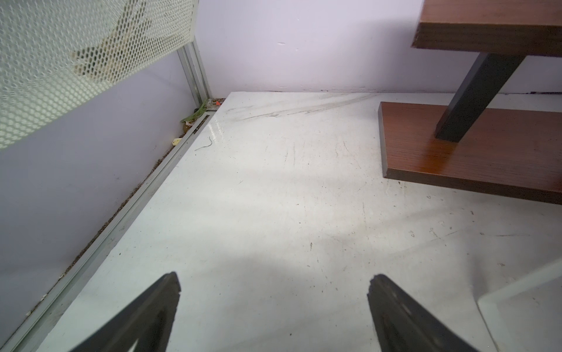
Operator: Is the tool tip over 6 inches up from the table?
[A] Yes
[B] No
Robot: [B] No
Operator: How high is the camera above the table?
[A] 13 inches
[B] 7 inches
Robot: [B] 7 inches
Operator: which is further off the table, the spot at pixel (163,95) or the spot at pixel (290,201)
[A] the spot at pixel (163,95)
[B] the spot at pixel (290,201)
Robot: [A] the spot at pixel (163,95)
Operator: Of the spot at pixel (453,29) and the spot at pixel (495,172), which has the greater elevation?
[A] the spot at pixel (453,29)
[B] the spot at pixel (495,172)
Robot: [A] the spot at pixel (453,29)
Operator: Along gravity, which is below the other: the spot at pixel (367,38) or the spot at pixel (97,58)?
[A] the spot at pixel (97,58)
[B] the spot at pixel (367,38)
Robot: [B] the spot at pixel (367,38)
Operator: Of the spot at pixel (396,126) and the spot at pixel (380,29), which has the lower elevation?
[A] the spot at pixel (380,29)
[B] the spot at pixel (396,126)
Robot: [B] the spot at pixel (396,126)
